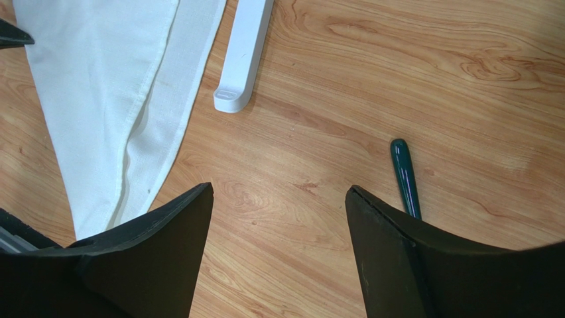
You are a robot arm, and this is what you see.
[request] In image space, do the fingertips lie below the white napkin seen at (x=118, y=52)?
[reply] Yes.
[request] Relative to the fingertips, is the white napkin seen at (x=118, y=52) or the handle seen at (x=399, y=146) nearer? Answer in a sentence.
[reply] In the comparison of the white napkin and the handle seen at (x=399, y=146), the gripper's nearest is the handle.
